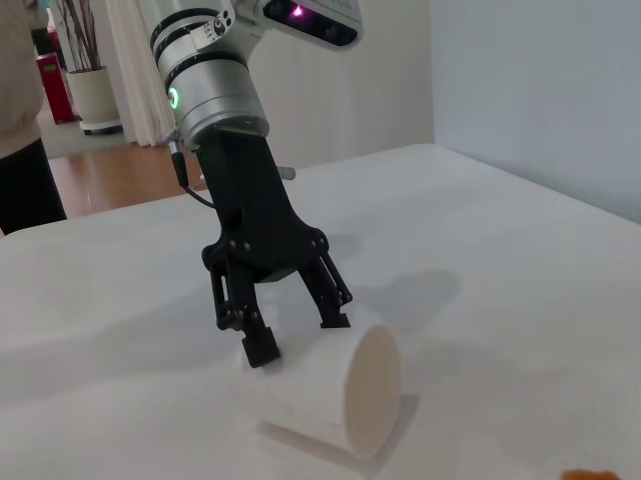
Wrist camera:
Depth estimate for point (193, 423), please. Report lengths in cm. About 38.7 cm.
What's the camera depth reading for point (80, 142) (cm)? The depth is 375.0 cm.
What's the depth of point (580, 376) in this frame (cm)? I'd say 39.2 cm.
